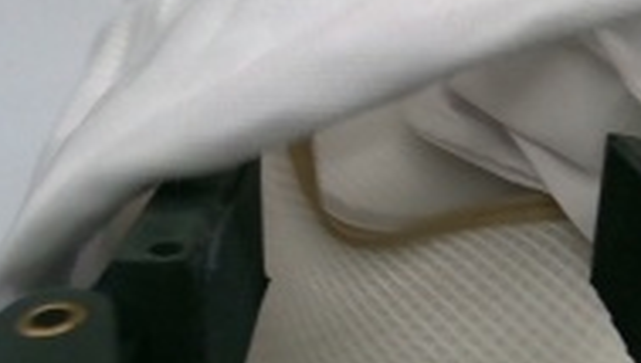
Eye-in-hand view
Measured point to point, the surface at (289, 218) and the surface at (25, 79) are 13.4 cm apart.
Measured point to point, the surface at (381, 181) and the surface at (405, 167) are 0.8 cm apart.
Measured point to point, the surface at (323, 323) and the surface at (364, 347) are 1.1 cm apart.
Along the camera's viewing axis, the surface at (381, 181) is 19.1 cm out.
